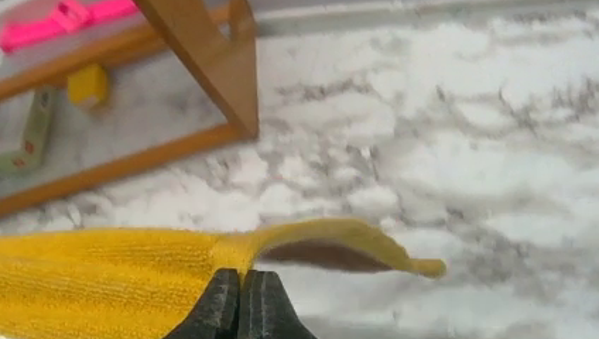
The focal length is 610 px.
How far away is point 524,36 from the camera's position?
1.764ft

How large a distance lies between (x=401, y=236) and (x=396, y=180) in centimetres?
5.3

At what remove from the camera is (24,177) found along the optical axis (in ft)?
2.281

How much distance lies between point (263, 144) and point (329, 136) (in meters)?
0.067

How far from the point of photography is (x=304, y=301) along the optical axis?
1.574ft

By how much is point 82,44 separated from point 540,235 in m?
0.386

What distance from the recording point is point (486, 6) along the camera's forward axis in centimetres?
57.2

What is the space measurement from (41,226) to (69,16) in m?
0.247

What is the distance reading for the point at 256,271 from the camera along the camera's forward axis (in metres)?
0.138

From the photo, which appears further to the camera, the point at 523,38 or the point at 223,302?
the point at 523,38

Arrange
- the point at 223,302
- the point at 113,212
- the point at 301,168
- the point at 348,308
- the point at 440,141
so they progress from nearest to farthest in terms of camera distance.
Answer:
1. the point at 223,302
2. the point at 348,308
3. the point at 440,141
4. the point at 301,168
5. the point at 113,212

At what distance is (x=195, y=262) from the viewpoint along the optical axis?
16.0cm

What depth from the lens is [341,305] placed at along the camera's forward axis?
0.467m

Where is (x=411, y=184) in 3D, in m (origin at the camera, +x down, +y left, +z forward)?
(0.012, -0.090, 0.501)

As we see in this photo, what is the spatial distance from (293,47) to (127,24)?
7.82 inches

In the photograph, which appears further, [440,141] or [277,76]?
[277,76]

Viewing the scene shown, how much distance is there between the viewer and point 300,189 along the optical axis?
54.0 cm

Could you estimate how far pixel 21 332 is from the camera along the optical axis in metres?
0.159

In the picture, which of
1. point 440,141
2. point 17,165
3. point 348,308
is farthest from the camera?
point 17,165

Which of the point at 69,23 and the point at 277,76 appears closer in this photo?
the point at 69,23

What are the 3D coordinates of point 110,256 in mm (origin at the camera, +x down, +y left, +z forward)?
(25, 54, 173)

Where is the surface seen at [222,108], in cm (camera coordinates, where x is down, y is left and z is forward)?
(-5.4, 6.8, 54.1)

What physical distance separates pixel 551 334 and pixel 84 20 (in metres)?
0.429
